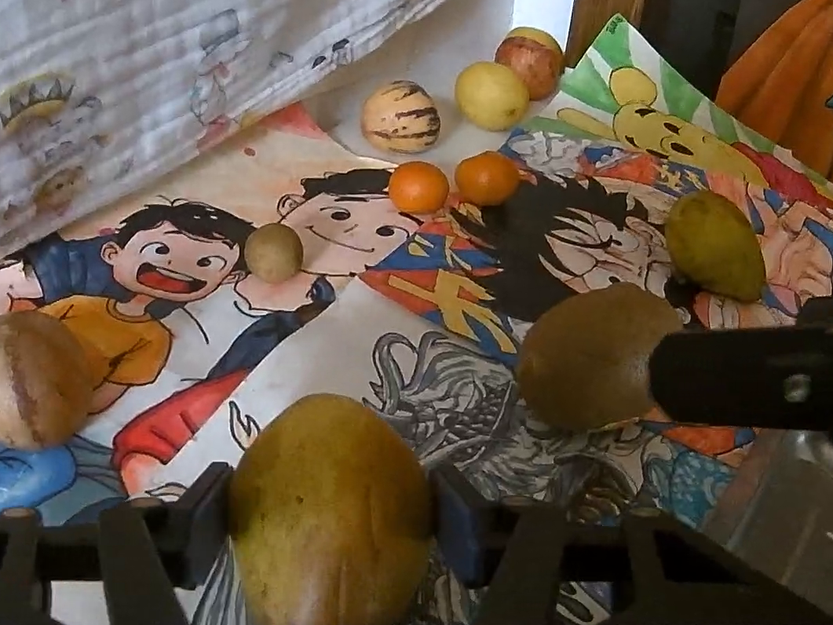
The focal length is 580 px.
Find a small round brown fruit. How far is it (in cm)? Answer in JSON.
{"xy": [275, 250], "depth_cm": 26.0}
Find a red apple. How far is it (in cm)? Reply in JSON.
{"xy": [528, 51], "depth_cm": 47.6}
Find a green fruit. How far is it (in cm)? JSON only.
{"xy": [711, 239], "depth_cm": 26.1}
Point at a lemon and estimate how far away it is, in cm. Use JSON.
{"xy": [493, 97], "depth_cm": 40.9}
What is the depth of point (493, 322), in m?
0.254
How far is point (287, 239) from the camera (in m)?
0.263
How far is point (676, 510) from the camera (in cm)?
17.9
